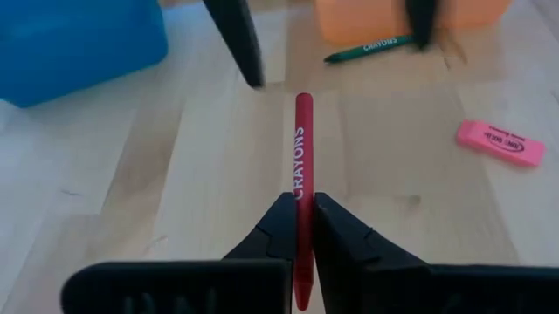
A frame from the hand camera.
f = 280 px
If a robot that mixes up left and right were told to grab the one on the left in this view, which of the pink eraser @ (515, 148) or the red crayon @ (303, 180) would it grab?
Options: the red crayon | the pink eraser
the pink eraser
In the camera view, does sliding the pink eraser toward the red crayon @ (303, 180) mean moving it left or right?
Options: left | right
left
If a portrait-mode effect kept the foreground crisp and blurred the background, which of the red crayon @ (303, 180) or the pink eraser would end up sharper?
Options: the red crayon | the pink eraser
the red crayon
